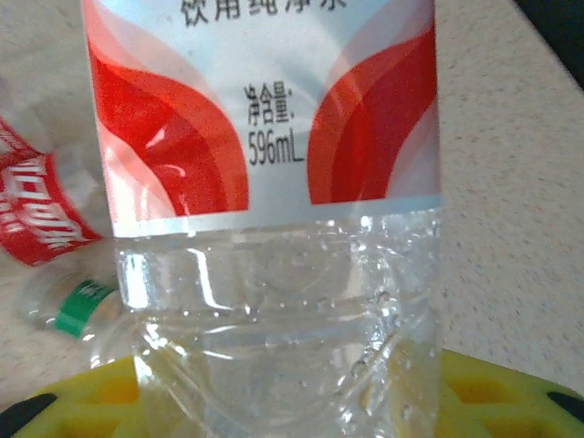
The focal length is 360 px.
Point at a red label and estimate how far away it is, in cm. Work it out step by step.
Pixel: (41, 225)
Endpoints: (18, 164), (57, 255)
Apparent span = sqrt((57 - 18)^2 + (255 - 164)^2) = 99 px
Actual span ≈ 5.7 cm
Distance from the camera = focal length * actual span / apparent span = 360 * 5.7 / 99 = 20.7 cm
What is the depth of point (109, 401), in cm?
6.6
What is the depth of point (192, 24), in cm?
6.2
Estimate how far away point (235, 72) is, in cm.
6.3
